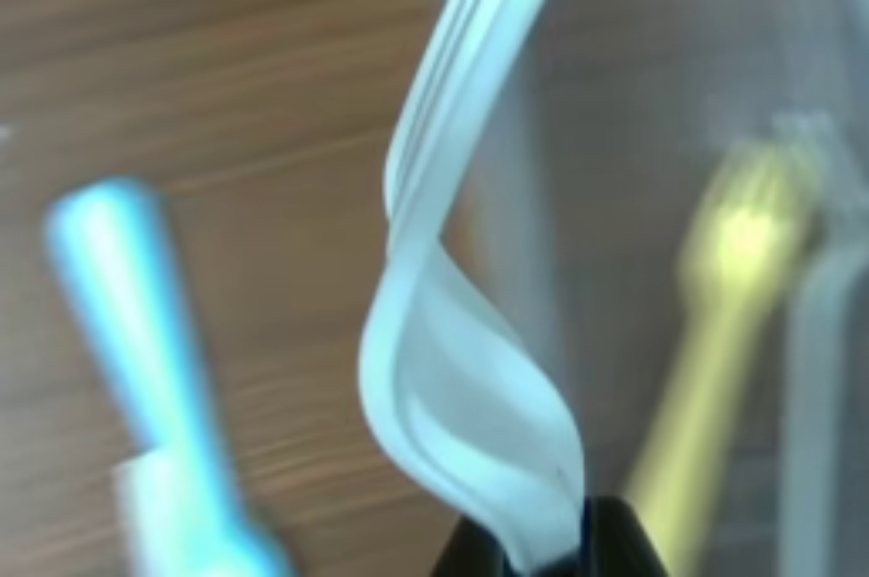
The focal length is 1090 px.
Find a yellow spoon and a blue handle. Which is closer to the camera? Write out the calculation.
Yellow spoon: at (746, 226), depth ≈ 34.9 cm
Blue handle: at (112, 249), depth ≈ 31.1 cm
Comparison: 31.1 < 34.9
Closer to the camera: blue handle
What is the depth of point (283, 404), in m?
0.321
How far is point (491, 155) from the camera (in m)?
0.337
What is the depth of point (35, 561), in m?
0.305
